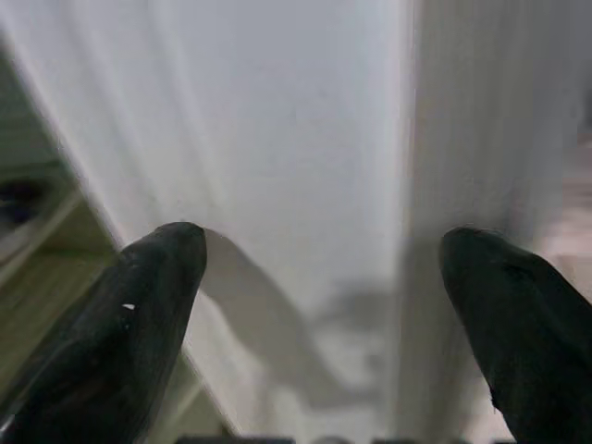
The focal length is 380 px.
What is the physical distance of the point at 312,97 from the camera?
0.282 feet

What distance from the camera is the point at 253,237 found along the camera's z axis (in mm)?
111
